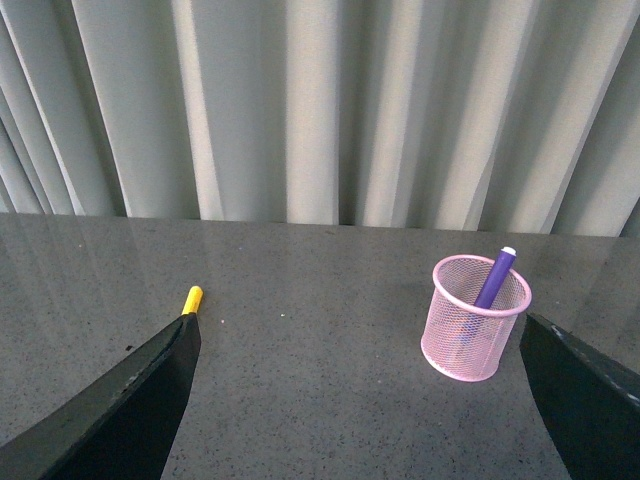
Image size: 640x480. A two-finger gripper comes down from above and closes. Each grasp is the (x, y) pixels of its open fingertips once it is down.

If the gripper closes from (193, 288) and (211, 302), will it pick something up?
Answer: No

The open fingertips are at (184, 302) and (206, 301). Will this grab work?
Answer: Yes

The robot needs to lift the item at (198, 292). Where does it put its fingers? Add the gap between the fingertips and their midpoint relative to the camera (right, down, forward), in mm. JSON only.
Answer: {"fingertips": [[181, 301], [209, 302]], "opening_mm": 33, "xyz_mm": [-150, 68, 480]}

